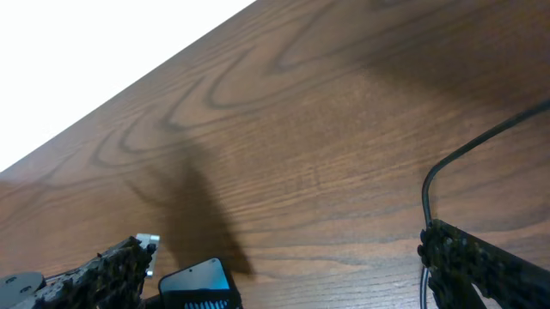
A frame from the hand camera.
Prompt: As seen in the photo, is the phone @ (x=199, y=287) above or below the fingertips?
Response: below

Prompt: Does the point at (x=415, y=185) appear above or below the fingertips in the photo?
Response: above

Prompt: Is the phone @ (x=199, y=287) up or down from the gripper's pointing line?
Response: down

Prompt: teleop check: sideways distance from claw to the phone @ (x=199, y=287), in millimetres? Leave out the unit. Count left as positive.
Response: 81

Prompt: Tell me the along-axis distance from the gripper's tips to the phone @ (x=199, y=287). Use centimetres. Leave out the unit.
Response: 14.6

